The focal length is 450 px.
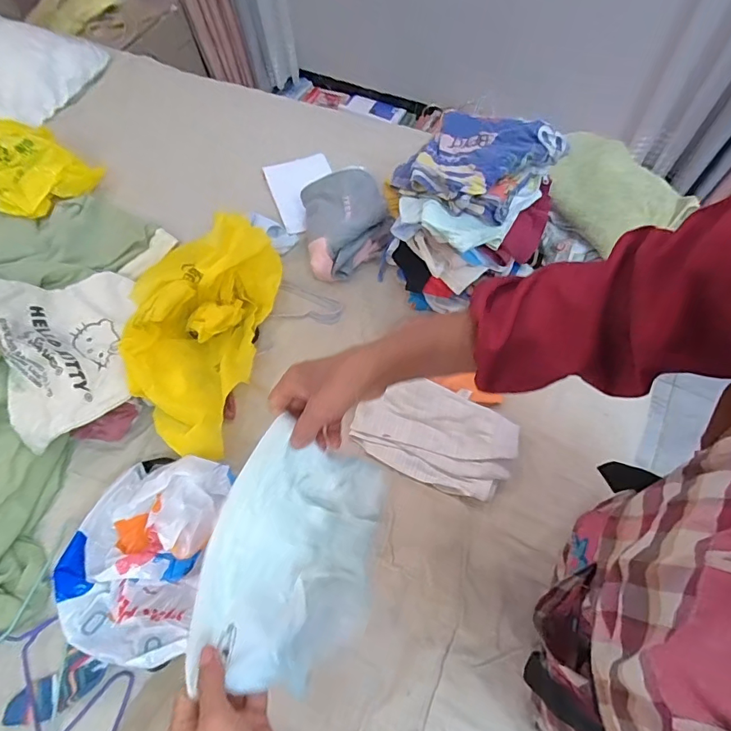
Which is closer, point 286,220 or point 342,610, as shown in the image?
point 342,610

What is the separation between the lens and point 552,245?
787mm

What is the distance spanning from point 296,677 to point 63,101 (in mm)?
1495

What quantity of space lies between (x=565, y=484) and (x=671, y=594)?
508 millimetres

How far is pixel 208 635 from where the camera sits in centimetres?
39.0

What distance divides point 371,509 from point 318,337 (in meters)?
0.41

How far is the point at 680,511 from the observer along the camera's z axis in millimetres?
240

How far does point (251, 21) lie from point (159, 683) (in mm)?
2117

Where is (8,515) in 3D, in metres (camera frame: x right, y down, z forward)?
(-0.560, 0.235, 0.703)

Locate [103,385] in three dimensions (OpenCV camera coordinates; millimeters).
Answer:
(-434, 34, 741)

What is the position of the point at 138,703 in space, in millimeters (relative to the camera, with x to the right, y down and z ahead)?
(-303, 453, 600)

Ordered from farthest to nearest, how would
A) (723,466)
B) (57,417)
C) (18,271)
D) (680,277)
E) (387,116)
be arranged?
1. (387,116)
2. (18,271)
3. (57,417)
4. (680,277)
5. (723,466)

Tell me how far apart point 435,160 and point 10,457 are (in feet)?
2.67

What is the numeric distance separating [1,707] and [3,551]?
0.694 ft

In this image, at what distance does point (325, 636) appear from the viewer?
473mm

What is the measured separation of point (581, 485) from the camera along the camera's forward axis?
0.69 m

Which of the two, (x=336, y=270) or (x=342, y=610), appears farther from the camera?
(x=336, y=270)

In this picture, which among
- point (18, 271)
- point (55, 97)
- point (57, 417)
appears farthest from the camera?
point (55, 97)

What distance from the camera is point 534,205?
27.41 inches

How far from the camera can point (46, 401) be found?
0.72 m

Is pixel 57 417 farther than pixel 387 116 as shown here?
No

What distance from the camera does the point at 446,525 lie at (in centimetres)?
68.0

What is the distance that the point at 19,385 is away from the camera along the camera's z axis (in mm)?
759
